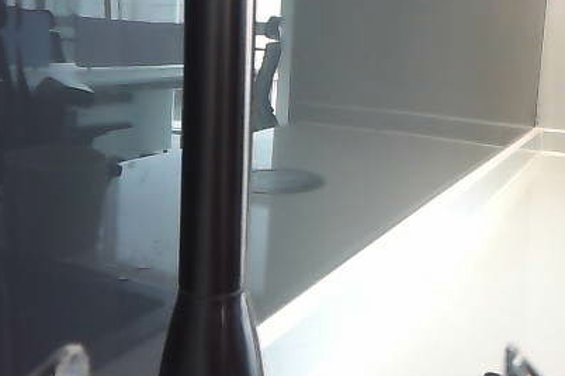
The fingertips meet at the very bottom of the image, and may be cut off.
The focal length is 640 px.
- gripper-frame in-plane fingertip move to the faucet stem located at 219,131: 3.6 centimeters left, 2.7 centimeters down
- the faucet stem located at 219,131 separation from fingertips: 12.5 centimeters
